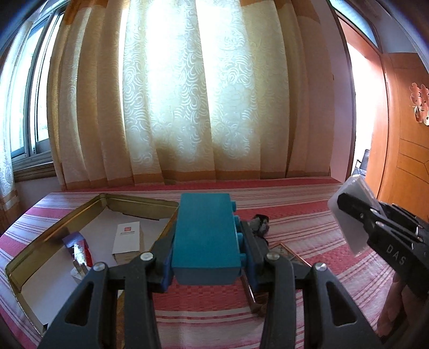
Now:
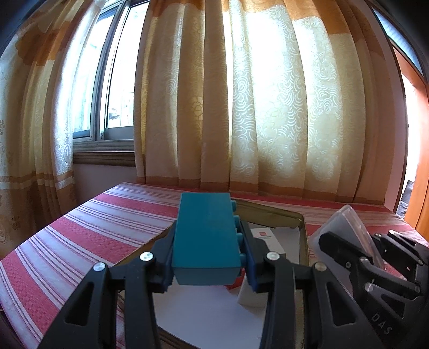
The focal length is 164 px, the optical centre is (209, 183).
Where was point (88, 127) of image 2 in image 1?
[22, 145]
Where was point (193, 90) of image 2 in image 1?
[89, 92]
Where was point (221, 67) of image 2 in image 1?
[112, 63]
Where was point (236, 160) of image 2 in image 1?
[133, 152]
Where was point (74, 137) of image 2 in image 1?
[13, 157]
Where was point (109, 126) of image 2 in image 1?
[39, 139]
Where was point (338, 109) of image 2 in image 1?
[247, 77]
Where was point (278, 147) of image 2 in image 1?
[176, 131]
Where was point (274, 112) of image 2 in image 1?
[169, 94]
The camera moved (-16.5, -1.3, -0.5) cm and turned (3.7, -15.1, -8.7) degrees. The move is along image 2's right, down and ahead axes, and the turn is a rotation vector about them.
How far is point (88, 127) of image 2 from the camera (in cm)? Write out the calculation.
In image 1: (22, 145)
Lens distortion: too large to triangulate
Depth by eye ≈ 65.4 cm
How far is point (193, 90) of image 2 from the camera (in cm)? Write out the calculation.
In image 1: (89, 92)
Lens distortion: too large to triangulate
Depth by eye ≈ 42.3 cm
